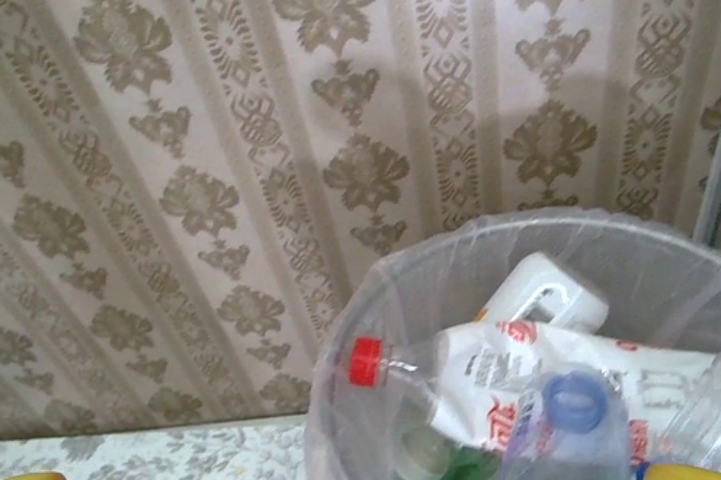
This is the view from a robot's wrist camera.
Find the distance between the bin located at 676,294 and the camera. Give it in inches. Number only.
14.3
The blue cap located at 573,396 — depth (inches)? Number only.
11.3
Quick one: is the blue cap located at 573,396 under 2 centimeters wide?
nope
